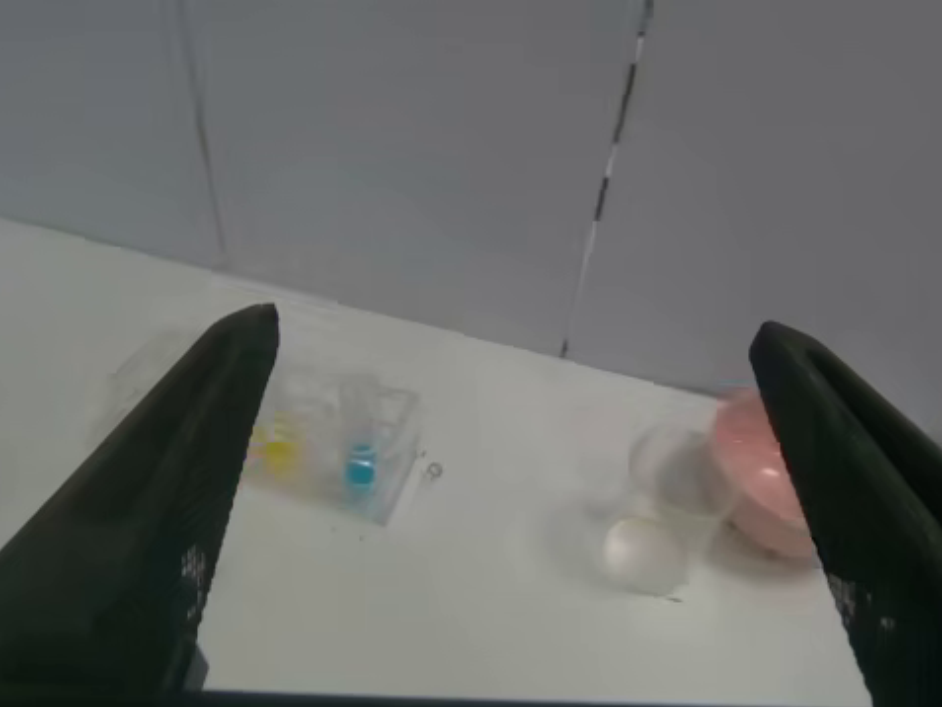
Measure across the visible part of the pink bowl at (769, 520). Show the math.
Real size ~ 13.2 cm
Edge pixels: (726, 401), (780, 554)
Size in pixels = sqrt((780 - 726)**2 + (554 - 401)**2) = 162 px
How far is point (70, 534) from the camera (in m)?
0.076
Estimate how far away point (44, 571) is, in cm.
7.2
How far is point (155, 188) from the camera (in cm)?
68.8
